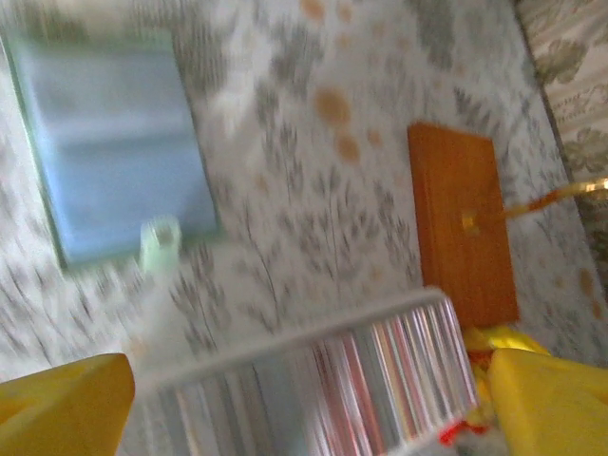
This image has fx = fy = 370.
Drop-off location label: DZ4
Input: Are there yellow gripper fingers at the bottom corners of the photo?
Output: Yes, there are.
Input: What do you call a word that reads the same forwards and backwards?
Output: A word that reads the same in both directions is called a palindrome.
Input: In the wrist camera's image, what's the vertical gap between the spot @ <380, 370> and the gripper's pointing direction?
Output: Down: 12.4 cm.
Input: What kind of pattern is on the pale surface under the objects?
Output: It has a pattern of grey plants and leaves with some orange-tan spots.
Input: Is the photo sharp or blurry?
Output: The photo is blurry, with smearing that looks like motion blur.
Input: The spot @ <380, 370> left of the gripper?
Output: No.
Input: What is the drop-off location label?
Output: The drop-off location label is DZ4.
